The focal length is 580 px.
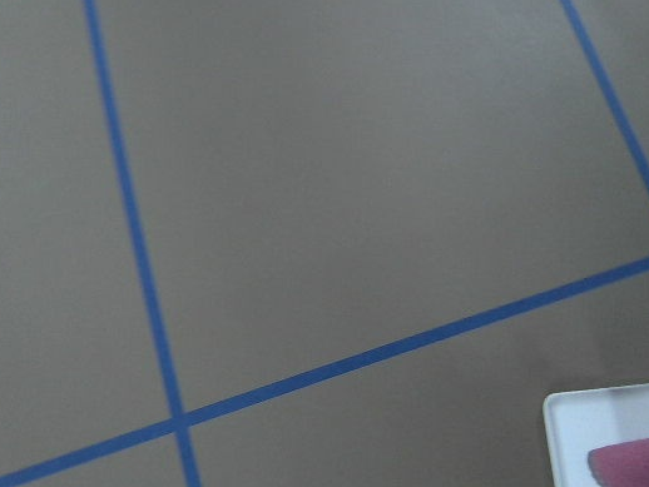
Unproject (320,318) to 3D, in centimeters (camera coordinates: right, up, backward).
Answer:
(-0.3, -5.6, -43.4)

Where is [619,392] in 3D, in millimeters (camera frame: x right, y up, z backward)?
(213, -108, -423)

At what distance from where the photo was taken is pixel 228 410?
41.9 cm

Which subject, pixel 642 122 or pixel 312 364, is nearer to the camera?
pixel 312 364

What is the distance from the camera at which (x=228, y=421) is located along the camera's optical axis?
41.7cm

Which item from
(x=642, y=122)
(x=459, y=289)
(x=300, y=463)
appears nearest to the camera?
(x=300, y=463)

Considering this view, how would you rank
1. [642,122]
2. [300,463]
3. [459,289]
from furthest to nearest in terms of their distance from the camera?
[642,122], [459,289], [300,463]

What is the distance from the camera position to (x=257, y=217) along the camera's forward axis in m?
0.451

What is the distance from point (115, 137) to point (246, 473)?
10.89 inches

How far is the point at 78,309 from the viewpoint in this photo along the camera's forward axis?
43.4 centimetres

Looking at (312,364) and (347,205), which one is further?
(347,205)

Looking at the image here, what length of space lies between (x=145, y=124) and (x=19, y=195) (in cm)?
11.2

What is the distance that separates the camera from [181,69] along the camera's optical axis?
1.573 feet

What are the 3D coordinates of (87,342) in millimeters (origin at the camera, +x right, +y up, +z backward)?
(-174, -73, -429)

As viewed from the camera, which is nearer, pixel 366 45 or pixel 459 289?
pixel 459 289

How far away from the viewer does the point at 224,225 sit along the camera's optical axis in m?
0.450

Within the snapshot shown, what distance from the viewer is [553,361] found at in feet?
1.408

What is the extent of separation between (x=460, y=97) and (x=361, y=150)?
9.5 centimetres

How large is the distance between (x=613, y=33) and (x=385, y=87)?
0.202m

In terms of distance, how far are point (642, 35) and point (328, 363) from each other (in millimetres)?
380

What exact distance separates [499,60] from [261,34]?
20.1cm

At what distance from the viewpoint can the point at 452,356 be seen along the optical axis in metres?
0.429

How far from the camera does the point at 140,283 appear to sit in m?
0.439
